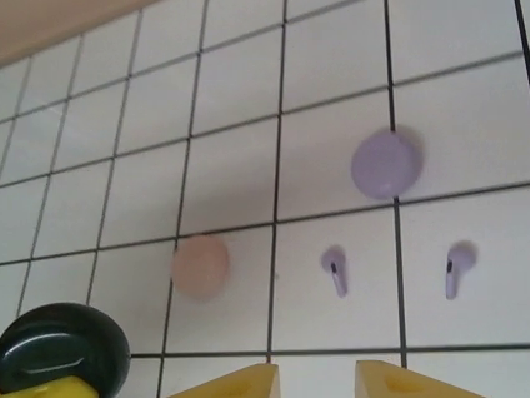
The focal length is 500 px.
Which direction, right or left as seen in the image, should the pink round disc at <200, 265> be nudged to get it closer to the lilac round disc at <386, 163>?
right
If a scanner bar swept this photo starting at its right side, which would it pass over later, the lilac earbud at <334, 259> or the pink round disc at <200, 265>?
the pink round disc
